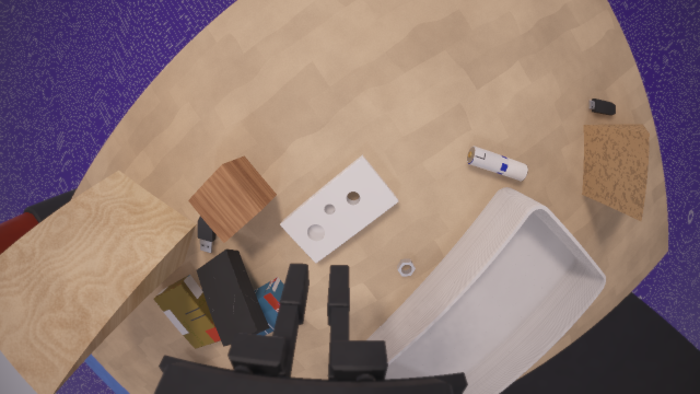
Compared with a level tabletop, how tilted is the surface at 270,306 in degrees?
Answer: 0
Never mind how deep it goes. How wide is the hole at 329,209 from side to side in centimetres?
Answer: 0.8
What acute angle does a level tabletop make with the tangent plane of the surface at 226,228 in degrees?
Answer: 0
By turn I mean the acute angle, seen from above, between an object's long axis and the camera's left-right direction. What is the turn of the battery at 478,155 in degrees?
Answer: 14
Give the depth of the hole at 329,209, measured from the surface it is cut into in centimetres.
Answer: 0.7
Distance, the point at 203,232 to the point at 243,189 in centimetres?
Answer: 7.9
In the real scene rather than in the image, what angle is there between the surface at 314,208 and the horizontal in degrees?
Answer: 0
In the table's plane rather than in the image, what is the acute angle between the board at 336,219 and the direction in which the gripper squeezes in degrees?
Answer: 41
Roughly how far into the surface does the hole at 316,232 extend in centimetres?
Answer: 0.6
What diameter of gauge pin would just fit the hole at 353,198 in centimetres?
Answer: 1.0
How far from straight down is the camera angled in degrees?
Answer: 15
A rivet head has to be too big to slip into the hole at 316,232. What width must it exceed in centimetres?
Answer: 1.4
